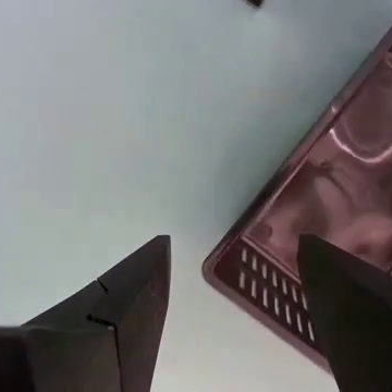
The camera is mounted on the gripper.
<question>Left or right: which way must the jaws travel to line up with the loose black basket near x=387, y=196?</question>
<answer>right</answer>
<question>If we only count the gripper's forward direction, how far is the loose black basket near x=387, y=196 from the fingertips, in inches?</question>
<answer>3.4</answer>
